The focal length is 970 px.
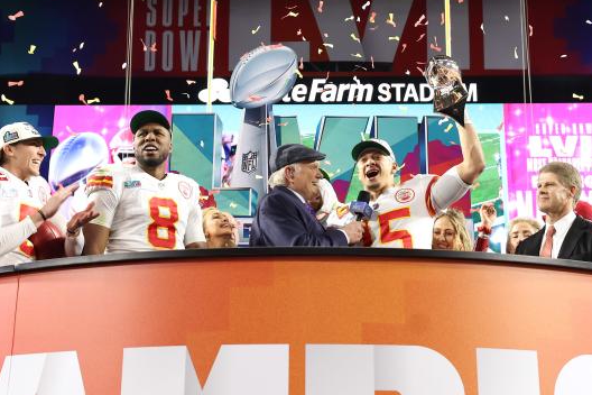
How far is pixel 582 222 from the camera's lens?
3.89 meters

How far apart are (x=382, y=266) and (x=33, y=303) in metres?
1.12

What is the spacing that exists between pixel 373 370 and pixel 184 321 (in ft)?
1.92

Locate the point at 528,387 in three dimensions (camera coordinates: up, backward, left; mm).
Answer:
(-565, -2891, -692)

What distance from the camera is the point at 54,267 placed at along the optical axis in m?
3.14

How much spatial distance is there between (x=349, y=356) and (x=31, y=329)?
102cm

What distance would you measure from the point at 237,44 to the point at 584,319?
38.4 feet

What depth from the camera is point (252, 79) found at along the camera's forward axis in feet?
34.5

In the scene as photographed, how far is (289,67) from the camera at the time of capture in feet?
34.7

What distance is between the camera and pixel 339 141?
1349cm

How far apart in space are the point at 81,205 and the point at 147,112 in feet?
2.06

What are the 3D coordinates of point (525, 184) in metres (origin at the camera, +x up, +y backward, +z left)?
(0.18, -13.21, -3.14)

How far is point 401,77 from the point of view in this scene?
13911 millimetres

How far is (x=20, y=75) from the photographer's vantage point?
14074 mm

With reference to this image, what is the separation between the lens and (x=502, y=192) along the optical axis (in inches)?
517

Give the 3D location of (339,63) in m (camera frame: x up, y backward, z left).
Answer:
(1.95, -14.05, -0.63)

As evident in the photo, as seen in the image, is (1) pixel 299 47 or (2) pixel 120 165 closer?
(2) pixel 120 165

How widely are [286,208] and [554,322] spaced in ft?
4.18

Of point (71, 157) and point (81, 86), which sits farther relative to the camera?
point (81, 86)

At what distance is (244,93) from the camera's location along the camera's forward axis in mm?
10514

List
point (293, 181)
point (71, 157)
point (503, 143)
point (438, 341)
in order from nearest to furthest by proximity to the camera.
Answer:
point (438, 341) < point (293, 181) < point (71, 157) < point (503, 143)

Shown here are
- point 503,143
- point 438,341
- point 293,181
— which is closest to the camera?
point 438,341

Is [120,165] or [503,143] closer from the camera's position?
[120,165]
